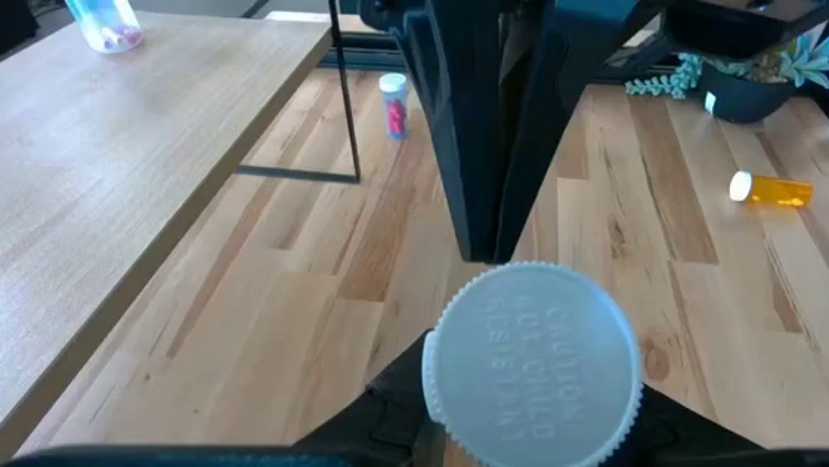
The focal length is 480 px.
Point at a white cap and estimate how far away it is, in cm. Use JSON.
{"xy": [532, 374], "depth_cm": 6.1}
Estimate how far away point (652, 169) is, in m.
0.485
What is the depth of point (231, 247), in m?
0.406
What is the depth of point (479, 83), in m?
0.107
